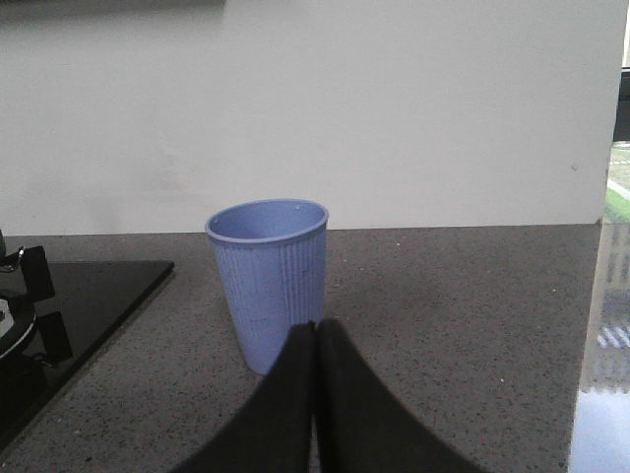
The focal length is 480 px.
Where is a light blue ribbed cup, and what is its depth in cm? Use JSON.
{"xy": [268, 241], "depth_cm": 28.8}
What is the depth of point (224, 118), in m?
0.569
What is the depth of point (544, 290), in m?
0.445
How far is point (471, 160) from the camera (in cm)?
55.2
